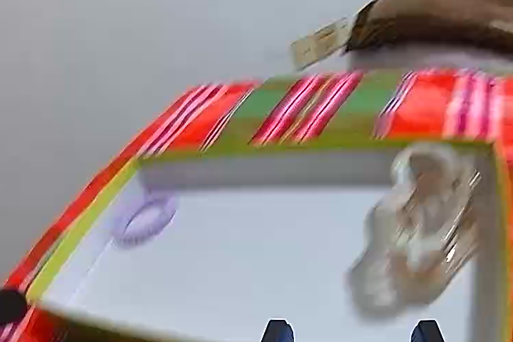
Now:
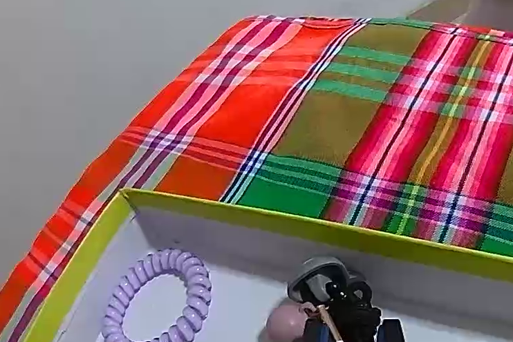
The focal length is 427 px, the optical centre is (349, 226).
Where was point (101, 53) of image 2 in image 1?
[77, 130]
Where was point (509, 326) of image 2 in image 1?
[318, 180]
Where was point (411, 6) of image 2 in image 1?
hidden
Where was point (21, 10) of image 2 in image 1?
[15, 89]
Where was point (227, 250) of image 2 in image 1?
[189, 179]
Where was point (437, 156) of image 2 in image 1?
[293, 131]
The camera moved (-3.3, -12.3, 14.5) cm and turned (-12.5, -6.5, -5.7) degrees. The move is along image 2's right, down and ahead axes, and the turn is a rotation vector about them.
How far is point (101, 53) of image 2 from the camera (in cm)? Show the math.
Match in image 1: (77, 130)
Lens distortion: too large to triangulate
Estimated depth ≈ 60.9 cm
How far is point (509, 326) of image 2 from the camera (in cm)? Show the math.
Match in image 1: (318, 180)
Lens distortion: too large to triangulate
Estimated depth ≈ 12.5 cm
